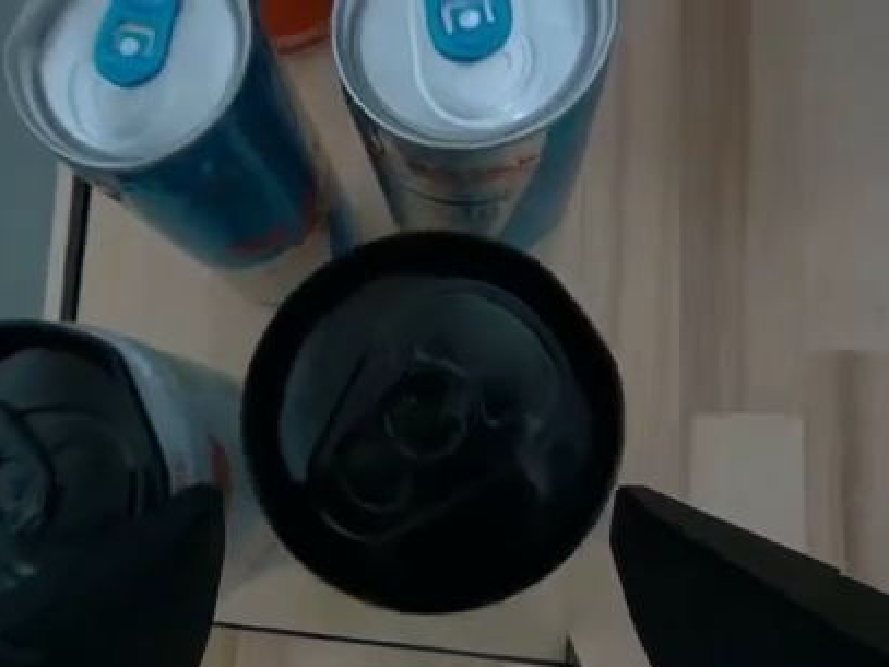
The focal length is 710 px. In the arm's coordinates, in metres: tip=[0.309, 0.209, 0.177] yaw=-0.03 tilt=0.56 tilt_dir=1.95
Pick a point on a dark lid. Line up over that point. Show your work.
Dark lid: pixel (12, 462)
Going straight down, the gripper lands at: (505, 517)
Offset right in the picture ≈ -0.062 m
Offset up in the picture ≈ 0.009 m
Picture right, in the arm's axes = (cos(yaw), sin(yaw)) = (cos(-0.03), sin(-0.03)) = (1.000, -0.030)
Picture up, in the arm's axes = (-sin(yaw), cos(yaw)) = (0.030, 1.000)
Move = offset right × picture right + offset up × picture up = -0.062 × (1.000, -0.030) + 0.009 × (0.030, 1.000) = (-0.062, 0.011) m
New position = tip + move = (0.309, 0.209) + (-0.062, 0.011) = (0.247, 0.220) m
Length of the move = √((-0.062)² + 0.011²) = 0.063 m
Lined up before the move (within 0.02 m)? 0.063 ≥ 0.02, so no
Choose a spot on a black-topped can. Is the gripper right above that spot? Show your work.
Black-topped can: pixel (435, 383)
Going straight down, the gripper lands at: (505, 517)
Offset right in the picture ≈ 0.001 m
Offset up in the picture ≈ 0.022 m
Picture right, in the arm's axes = (cos(yaw), sin(yaw)) = (cos(-0.03), sin(-0.03)) = (1.000, -0.030)
Picture up, in the arm's axes = (-sin(yaw), cos(yaw)) = (0.030, 1.000)
Move = offset right × picture right + offset up × picture up = 0.001 × (1.000, -0.030) + 0.022 × (0.030, 1.000) = (0.002, 0.022) m
New position = tip + move = (0.309, 0.209) + (0.002, 0.022) = (0.311, 0.231) m
Length of the move = √(0.002² + 0.022²) = 0.022 m
Lined up (within 0.02 m)? 0.022 ≥ 0.02, so no
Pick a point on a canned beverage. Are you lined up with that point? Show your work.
Canned beverage: pixel (149, 88)
Going straight down, the gripper lands at: (505, 517)
Offset right in the picture ≈ -0.055 m
Offset up in the picture ≈ 0.083 m
Picture right, in the arm's axes = (cos(yaw), sin(yaw)) = (cos(-0.03), sin(-0.03)) = (1.000, -0.030)
Picture up, in the arm's axes = (-sin(yaw), cos(yaw)) = (0.030, 1.000)
Move = offset right × picture right + offset up × picture up = -0.055 × (1.000, -0.030) + 0.083 × (0.030, 1.000) = (-0.053, 0.085) m
New position = tip + move = (0.309, 0.209) + (-0.053, 0.085) = (0.256, 0.294) m
Length of the move = √((-0.053)² + 0.085²) = 0.100 m
Lined up (within 0.02 m)? 0.100 ≥ 0.02, so no
